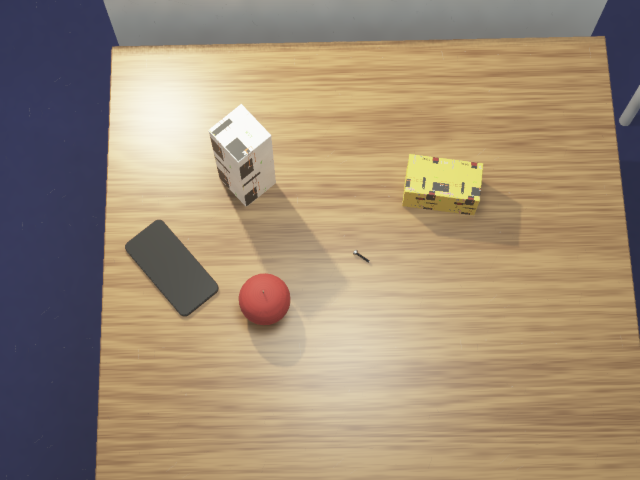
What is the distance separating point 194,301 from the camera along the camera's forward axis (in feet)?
5.97

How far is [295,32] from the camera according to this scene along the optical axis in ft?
6.83

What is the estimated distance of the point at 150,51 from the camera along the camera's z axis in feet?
6.46

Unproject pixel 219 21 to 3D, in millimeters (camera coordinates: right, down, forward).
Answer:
(-181, -392, 2037)

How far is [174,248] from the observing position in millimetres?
1849

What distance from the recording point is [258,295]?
1755mm

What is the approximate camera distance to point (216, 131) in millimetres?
1707

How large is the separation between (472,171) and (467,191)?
3.6 cm

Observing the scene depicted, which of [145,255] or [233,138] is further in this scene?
[145,255]

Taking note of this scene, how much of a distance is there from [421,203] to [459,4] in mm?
392

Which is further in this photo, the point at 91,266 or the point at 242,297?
the point at 91,266

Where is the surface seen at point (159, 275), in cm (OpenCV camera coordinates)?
(-26.0, 5.7, 183.4)

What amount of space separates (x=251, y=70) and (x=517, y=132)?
1.535 feet

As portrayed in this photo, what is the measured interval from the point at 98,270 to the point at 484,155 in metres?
1.09

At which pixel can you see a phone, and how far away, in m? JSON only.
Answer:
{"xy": [171, 267], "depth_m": 1.839}

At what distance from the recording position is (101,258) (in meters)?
2.64

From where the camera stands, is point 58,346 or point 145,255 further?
point 58,346

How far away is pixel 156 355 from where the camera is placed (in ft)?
5.91
